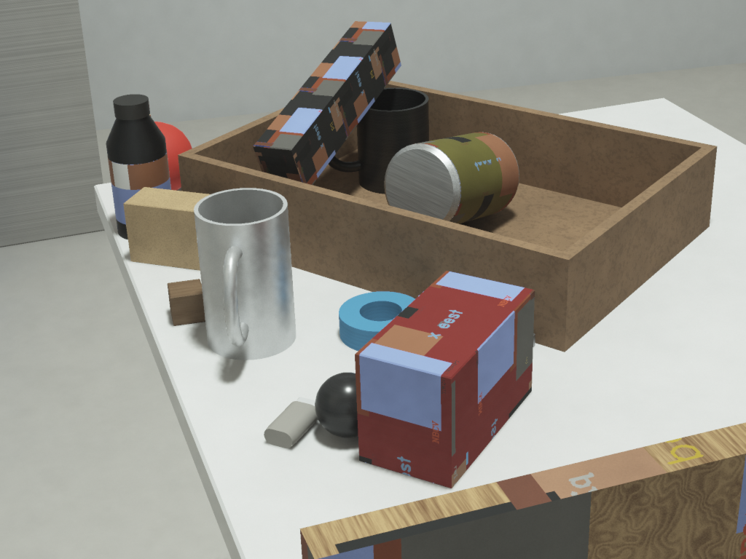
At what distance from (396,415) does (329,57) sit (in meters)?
0.470

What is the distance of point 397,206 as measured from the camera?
1.065 m

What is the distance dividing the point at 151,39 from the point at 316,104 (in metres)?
2.302

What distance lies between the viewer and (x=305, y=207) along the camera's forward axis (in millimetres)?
1031

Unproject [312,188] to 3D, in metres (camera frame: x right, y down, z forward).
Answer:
(-0.048, -0.073, 1.024)

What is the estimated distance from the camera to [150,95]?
3.353 metres

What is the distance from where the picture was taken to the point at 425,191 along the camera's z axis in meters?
1.047

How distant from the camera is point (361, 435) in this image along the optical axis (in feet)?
2.638

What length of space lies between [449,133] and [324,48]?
7.313 feet

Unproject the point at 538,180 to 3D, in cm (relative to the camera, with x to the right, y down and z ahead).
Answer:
(15.4, -9.3, 119.1)

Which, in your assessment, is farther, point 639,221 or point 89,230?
point 89,230

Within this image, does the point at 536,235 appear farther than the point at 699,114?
No

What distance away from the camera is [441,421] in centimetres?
76.6

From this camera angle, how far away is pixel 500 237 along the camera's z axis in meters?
0.931

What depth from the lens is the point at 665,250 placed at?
1.042 meters

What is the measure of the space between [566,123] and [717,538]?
650 millimetres

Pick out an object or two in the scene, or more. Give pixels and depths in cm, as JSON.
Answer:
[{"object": "plug", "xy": [291, 423], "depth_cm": 83.2}, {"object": "box", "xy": [330, 103], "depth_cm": 109.9}]

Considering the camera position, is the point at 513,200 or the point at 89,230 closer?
the point at 513,200
